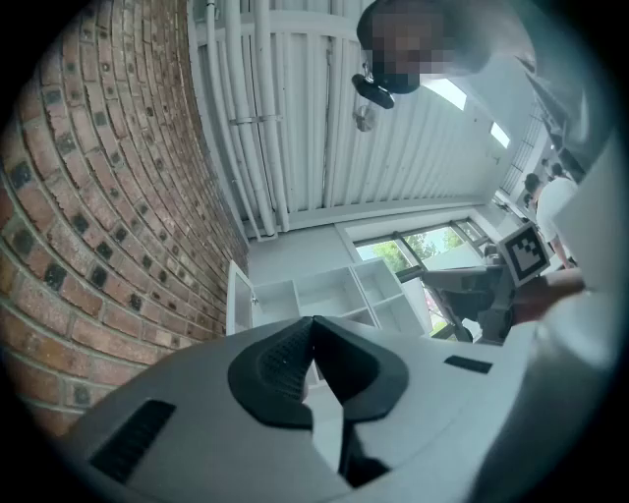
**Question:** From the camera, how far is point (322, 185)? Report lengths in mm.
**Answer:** 1611 millimetres

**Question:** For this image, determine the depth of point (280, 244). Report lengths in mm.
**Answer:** 1603 millimetres

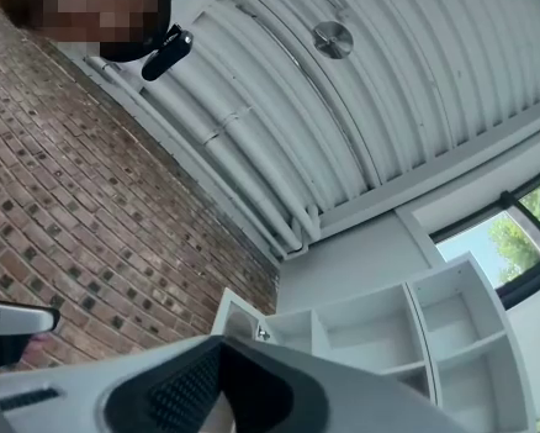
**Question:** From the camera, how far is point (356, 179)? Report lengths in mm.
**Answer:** 1511 millimetres

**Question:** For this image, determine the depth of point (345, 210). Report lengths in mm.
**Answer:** 1535 millimetres

